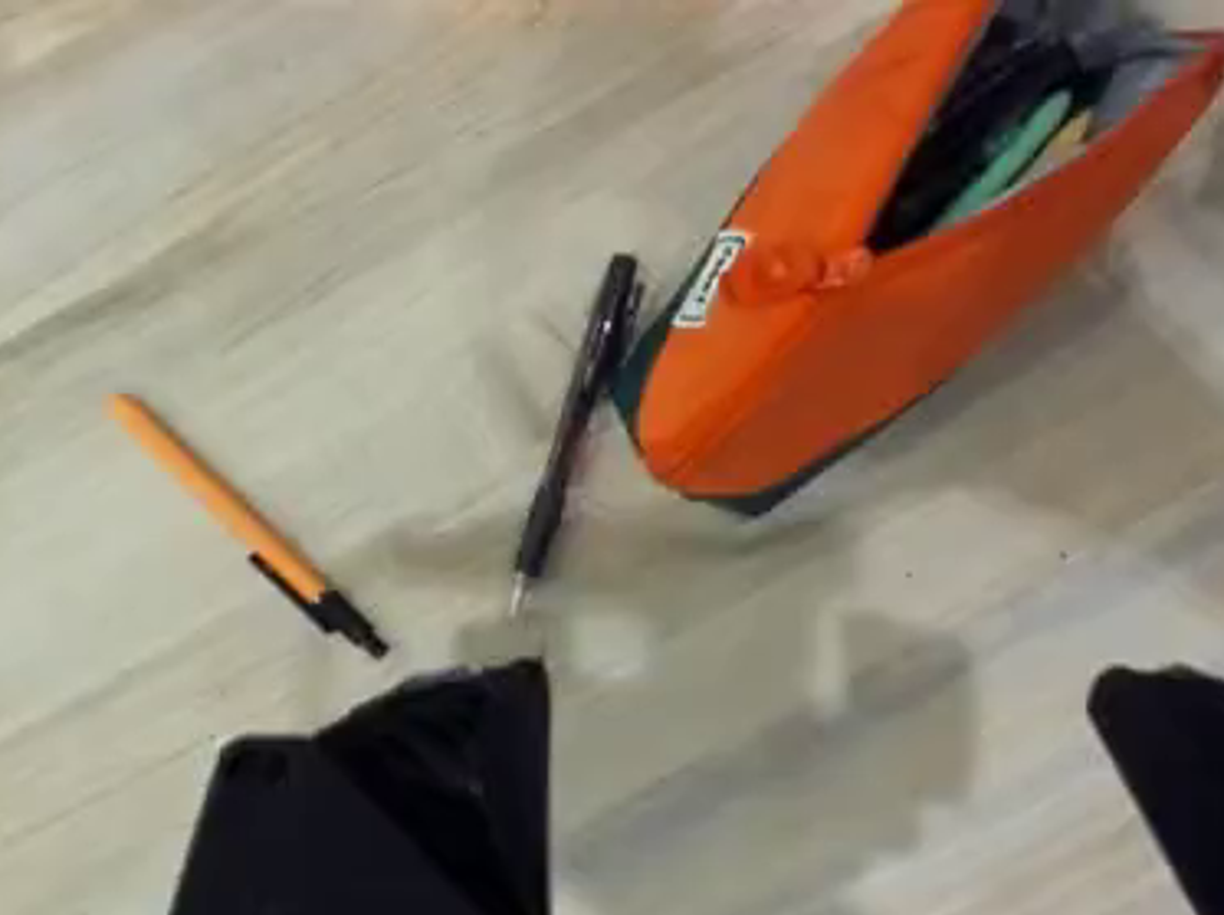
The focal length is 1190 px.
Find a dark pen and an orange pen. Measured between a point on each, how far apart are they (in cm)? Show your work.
Dark pen: pixel (575, 427), depth ≈ 45.7 cm
Orange pen: pixel (241, 523), depth ≈ 46.2 cm
Offset across the image ≈ 13.4 cm
Depth offset = 46.2 − 45.7 = 0.5 cm
Straight-line distance = √(offset across the image² + depth offset²) = √(13.4² + 0.5²) = 13.4 cm
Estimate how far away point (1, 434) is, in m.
0.47
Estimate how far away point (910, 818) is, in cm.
45.7
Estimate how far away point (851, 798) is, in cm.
45.7
